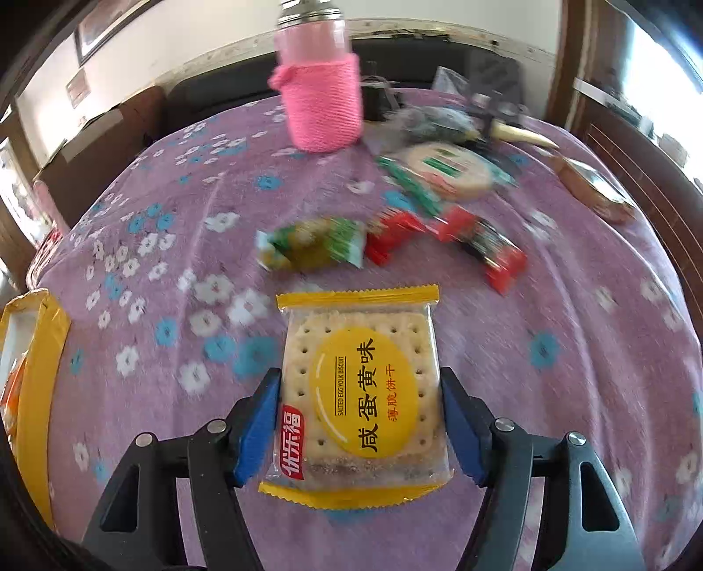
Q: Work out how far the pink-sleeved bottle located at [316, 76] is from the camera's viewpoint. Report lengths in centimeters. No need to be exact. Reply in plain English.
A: In camera coordinates, the pink-sleeved bottle located at [316, 76] has a depth of 18 centimeters.
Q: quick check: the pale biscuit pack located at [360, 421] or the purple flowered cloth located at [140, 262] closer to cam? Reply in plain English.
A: Between the pale biscuit pack located at [360, 421] and the purple flowered cloth located at [140, 262], the lens is nearest to the pale biscuit pack.
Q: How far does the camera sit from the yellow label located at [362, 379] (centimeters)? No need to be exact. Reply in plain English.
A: The range from the camera to the yellow label located at [362, 379] is 10 centimeters.
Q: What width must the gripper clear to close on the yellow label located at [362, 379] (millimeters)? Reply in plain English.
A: In reality, the yellow label located at [362, 379] is 39 millimeters wide.
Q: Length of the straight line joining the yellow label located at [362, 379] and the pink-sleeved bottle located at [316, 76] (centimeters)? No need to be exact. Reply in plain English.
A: The estimated distance from the pink-sleeved bottle located at [316, 76] to the yellow label located at [362, 379] is 25 centimeters.
